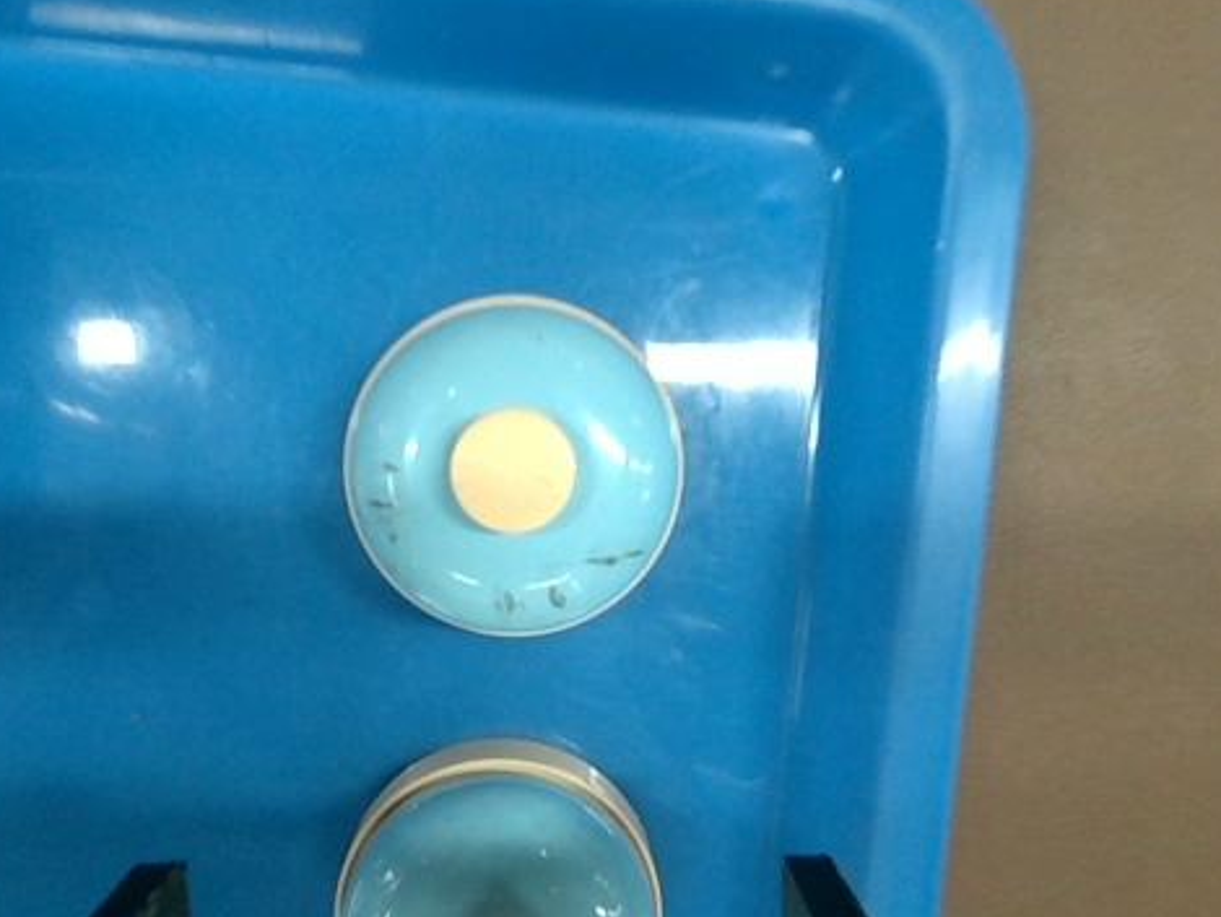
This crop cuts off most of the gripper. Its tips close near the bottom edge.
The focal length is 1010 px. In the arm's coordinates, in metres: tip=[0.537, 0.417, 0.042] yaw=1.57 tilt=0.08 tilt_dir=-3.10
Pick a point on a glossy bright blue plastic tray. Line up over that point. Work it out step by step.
Glossy bright blue plastic tray: at (58, 624)
Spot straight below the gripper: (489, 848)
Offset right in the picture ≈ -0.088 m
Offset up in the picture ≈ 0.037 m
Picture right, in the arm's axes = (cos(yaw), sin(yaw)) = (cos(1.57), sin(1.57)) = (0.001, 1.000)
Picture up, in the arm's axes = (-sin(yaw), cos(yaw)) = (-1.000, 0.001)
Move = offset right × picture right + offset up × picture up = -0.088 × (0.001, 1.000) + 0.037 × (-1.000, 0.001) = (-0.037, -0.088) m
Goal = tip + move = (0.537, 0.417) + (-0.037, -0.088) = (0.500, 0.329) m
Distance to move = √((-0.037)² + (-0.088)²) = 0.095 m
Already lined up (within 0.02 m)? 0.095 ≥ 0.02, so no
